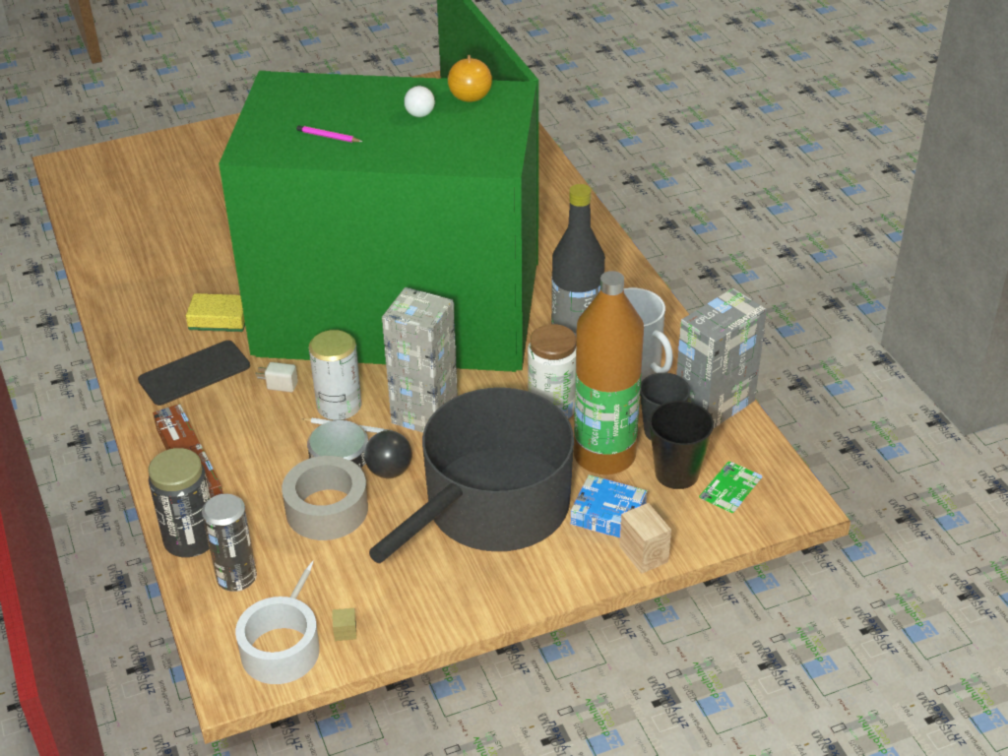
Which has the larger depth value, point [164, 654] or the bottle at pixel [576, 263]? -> point [164, 654]
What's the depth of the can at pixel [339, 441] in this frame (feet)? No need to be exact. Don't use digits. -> seven feet
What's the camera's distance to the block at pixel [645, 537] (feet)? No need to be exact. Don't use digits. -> six feet
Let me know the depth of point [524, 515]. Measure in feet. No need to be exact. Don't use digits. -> six feet
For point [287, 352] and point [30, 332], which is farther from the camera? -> point [30, 332]
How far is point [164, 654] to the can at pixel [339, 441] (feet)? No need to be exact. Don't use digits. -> four feet
